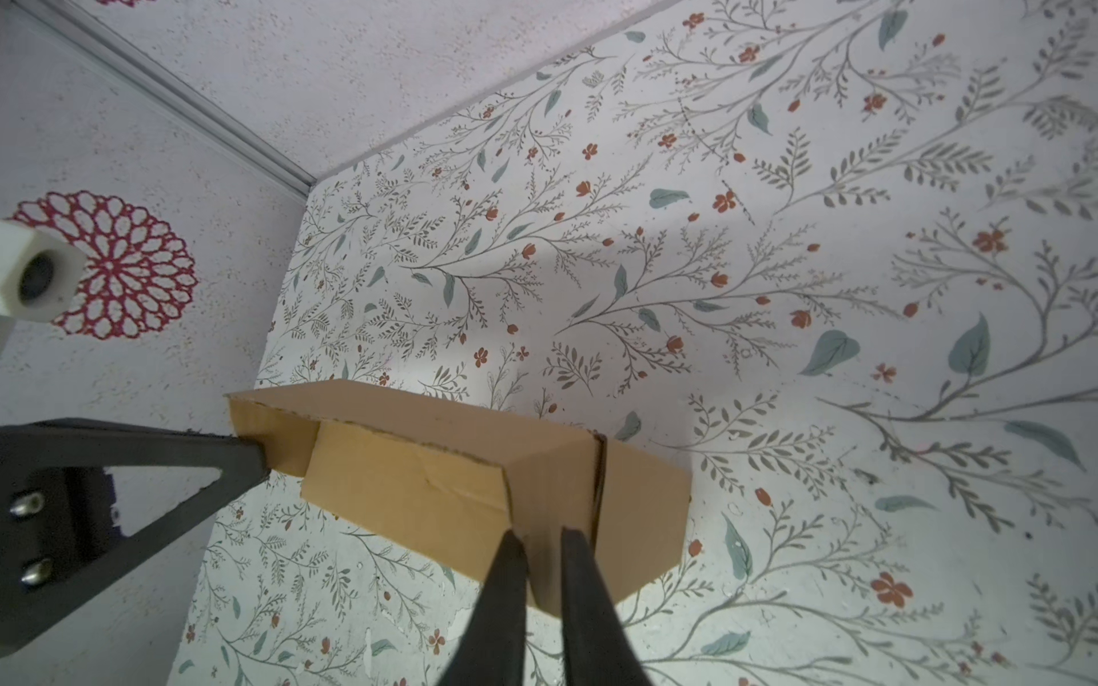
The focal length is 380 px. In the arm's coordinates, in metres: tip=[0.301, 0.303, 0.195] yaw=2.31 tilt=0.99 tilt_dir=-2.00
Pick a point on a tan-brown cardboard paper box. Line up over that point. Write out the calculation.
Tan-brown cardboard paper box: at (546, 487)
Spot straight below the gripper: (612, 545)
Offset right in the picture ≈ 0.001 m
Offset up in the picture ≈ 0.014 m
Picture right, in the arm's axes = (cos(yaw), sin(yaw)) = (cos(2.31), sin(2.31)) = (-0.674, 0.739)
Picture up, in the arm's axes = (-sin(yaw), cos(yaw)) = (-0.739, -0.674)
Move = offset right × picture right + offset up × picture up = 0.001 × (-0.674, 0.739) + 0.014 × (-0.739, -0.674) = (-0.011, -0.009) m
Target = tip + move = (0.301, 0.303) + (-0.011, -0.009) = (0.290, 0.294) m
Distance to move = √((-0.011)² + (-0.009)²) = 0.014 m
Lined up before the move (within 0.02 m)? 0.014 < 0.02, so yes
